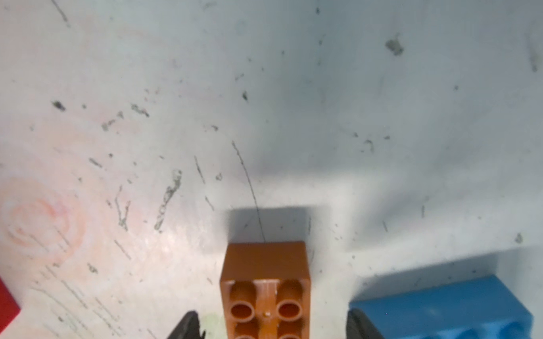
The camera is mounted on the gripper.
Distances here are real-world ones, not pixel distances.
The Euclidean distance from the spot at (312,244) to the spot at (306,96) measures 5.6 centimetres.
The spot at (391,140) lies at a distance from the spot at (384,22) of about 3.5 centimetres.
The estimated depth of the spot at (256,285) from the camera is 9.3 centimetres.
